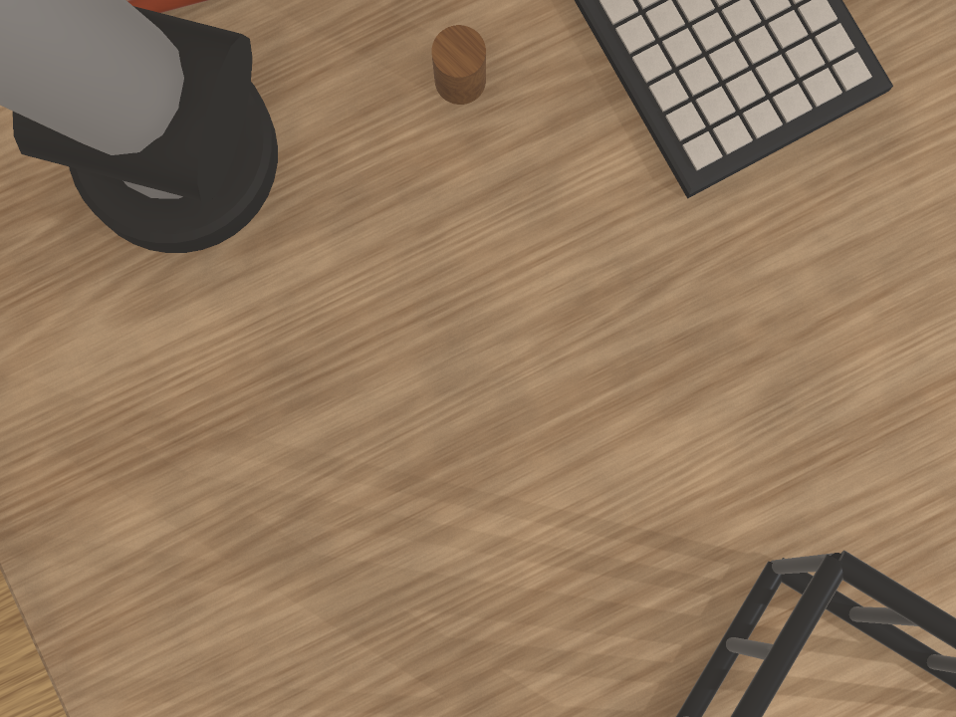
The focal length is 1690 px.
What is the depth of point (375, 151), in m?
0.947
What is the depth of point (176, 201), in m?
0.908
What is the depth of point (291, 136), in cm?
94.8
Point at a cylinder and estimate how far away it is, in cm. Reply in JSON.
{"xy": [459, 64], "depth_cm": 90.1}
